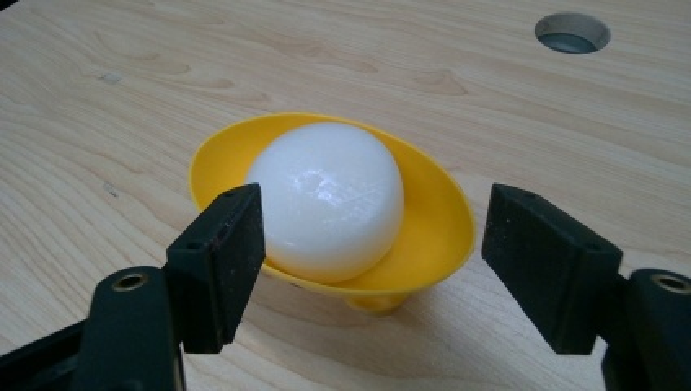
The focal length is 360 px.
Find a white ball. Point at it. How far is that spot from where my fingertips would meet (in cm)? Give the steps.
Where the fingertips would meet: pixel (372, 215), depth ≈ 11.2 cm
White ball: pixel (325, 173), depth ≈ 13.8 cm
Forward = object depth - fingertip depth = 13.8 - 11.2 = 2.6 cm
Right of the fingertips ≈ -1.7 cm
Down from the fingertips ≈ -1.5 cm
Total distance = √(forward² + right² + down²) = √(2.6² + (-1.7)² + (-1.5)²) = 3.4 cm
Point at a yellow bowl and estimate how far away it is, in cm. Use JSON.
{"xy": [431, 250], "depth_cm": 14.4}
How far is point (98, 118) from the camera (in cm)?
27.6
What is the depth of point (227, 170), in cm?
17.0
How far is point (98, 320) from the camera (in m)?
0.055
